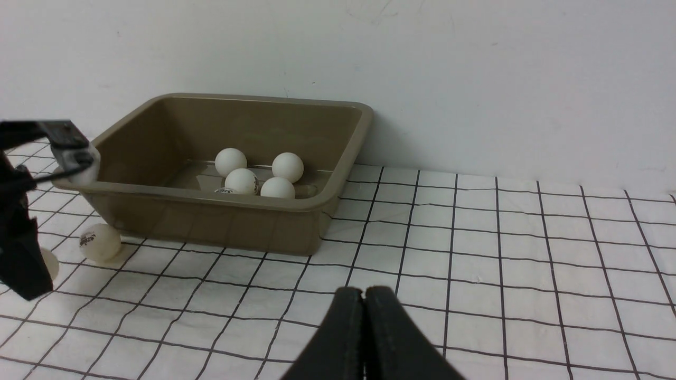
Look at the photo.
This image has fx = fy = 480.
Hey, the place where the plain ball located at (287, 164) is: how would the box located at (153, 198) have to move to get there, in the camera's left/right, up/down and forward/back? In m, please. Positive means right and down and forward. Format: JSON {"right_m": 0.107, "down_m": -0.043, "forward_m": 0.141}
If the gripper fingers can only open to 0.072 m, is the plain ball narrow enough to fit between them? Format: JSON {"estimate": true}
